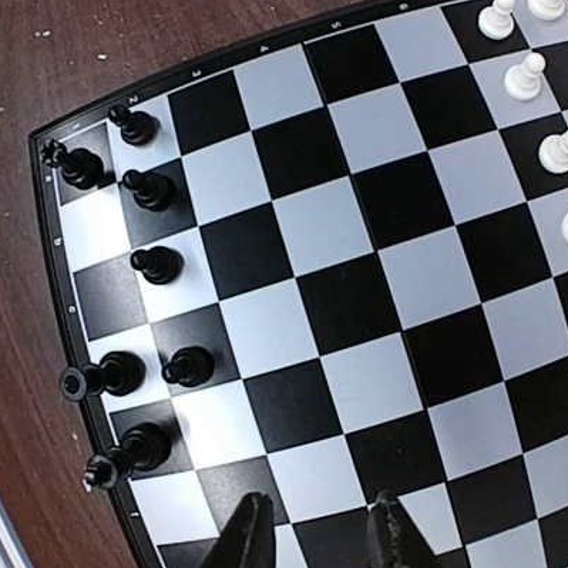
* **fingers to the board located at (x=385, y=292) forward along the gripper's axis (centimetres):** 9.7
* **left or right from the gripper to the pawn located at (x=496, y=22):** right
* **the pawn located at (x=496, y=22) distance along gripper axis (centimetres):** 14.3
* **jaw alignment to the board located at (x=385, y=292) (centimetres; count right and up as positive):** 2.5, 0.2
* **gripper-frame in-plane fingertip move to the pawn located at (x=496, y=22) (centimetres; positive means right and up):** 7.6, 10.5
